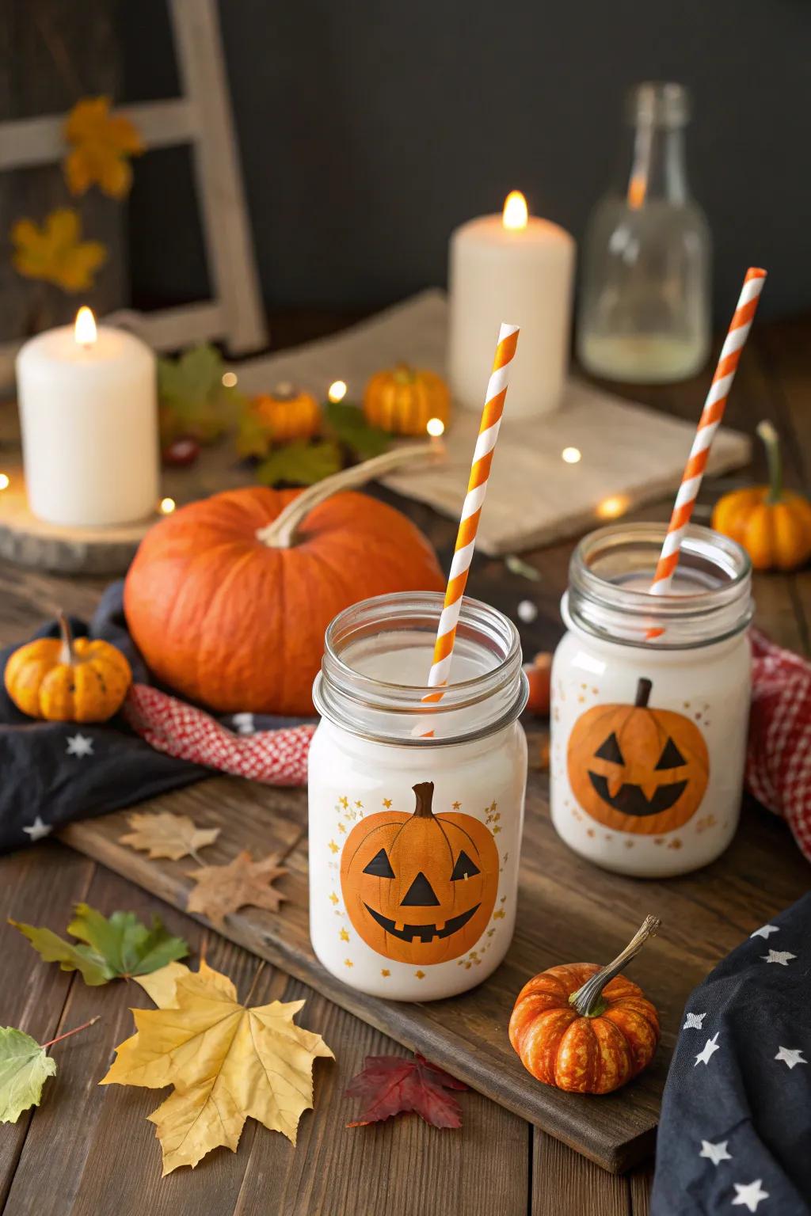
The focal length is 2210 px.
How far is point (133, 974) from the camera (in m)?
0.844
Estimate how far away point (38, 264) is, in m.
1.311
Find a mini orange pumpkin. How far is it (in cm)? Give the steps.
Pixel: (586, 1024)
Edge pixels: (527, 1069), (658, 927)
Size in the image = √((658 − 527)² + (1069 − 927)²) = 193 px
Actual size ≈ 6.8 cm
Depth = focal length × actual size ÷ size in the image = 2210 × 6.8 ÷ 193 = 77.9 cm
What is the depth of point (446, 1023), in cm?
81.0
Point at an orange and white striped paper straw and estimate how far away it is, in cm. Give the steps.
Pixel: (470, 508)
Edge pixels: (434, 698), (511, 326)
Size in the image = √((511 − 434)² + (698 − 326)²) = 380 px
Actual size ≈ 13.1 cm
Depth = focal length × actual size ÷ size in the image = 2210 × 13.1 ÷ 380 = 76.2 cm
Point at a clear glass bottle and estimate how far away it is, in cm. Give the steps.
Pixel: (649, 256)
Edge pixels: (638, 382), (660, 85)
Size in the image = √((660 − 638)² + (382 − 85)²) = 298 px
Actual size ≈ 18.4 cm
Depth = focal length × actual size ÷ size in the image = 2210 × 18.4 ÷ 298 = 136.5 cm
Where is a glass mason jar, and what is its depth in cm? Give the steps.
Pixel: (417, 800)
Edge pixels: (410, 997), (420, 592)
Size in the image = √((420 − 410)² + (997 − 592)²) = 405 px
Actual size ≈ 14.6 cm
Depth = focal length × actual size ÷ size in the image = 2210 × 14.6 ÷ 405 = 79.7 cm
